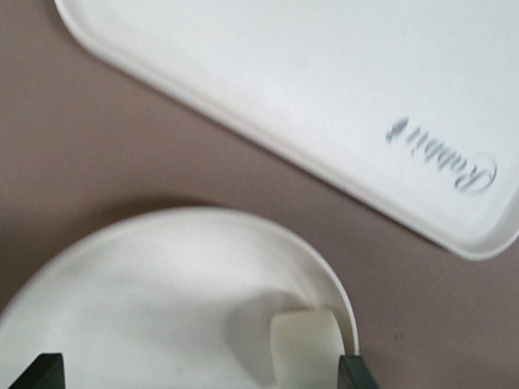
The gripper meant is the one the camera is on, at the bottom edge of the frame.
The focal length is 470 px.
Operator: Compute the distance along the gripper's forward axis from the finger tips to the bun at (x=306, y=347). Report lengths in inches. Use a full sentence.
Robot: The remaining forward travel before the fingers are even with the bun at (x=306, y=347) is 3.4 inches.
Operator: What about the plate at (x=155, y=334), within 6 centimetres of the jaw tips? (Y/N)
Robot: N.
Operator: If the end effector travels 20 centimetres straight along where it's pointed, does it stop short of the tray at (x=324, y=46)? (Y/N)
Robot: N.
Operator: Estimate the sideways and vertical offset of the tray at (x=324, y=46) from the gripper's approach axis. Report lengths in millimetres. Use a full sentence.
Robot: To line the gripper up with the tray at (x=324, y=46) in its own frame, it should move 58 millimetres to the right and 138 millimetres up.
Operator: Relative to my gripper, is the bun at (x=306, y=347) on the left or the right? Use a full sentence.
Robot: Measured against the claw, the bun at (x=306, y=347) lies right.
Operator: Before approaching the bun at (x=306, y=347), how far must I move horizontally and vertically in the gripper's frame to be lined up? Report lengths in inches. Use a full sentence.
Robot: In the gripper's frame, pointing the fingers straight at the bun at (x=306, y=347) calls for a shift of 2.0 inches to the right and 0.8 inches down.
